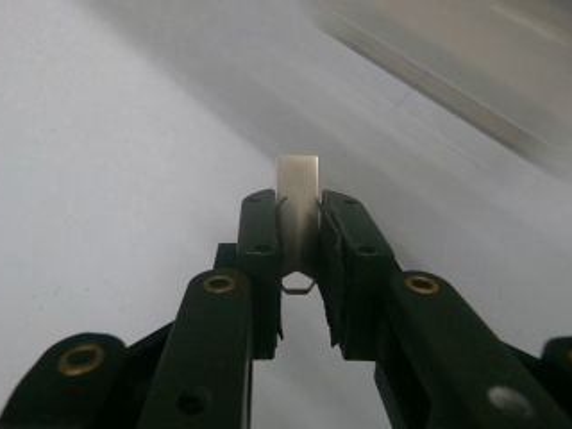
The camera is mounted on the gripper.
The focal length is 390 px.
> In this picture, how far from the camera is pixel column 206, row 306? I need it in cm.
6.6 centimeters.
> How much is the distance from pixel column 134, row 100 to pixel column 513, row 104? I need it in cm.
About 16.9 centimeters.
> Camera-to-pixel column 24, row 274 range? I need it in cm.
That's 15.3 centimeters.
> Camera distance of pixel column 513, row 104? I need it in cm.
About 16.9 centimeters.
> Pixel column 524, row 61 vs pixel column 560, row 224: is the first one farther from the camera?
yes
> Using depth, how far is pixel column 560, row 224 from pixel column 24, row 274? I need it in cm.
Straight line: 21.2 centimeters.
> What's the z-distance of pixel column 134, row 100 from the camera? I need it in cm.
I'd estimate 18.0 centimeters.
